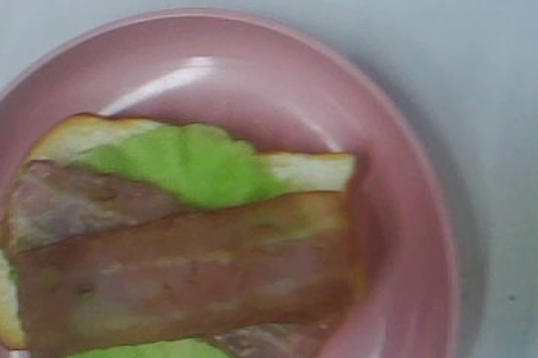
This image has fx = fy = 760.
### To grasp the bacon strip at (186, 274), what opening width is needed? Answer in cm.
4

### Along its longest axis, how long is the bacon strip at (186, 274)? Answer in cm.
12

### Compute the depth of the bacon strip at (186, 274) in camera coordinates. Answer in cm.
27

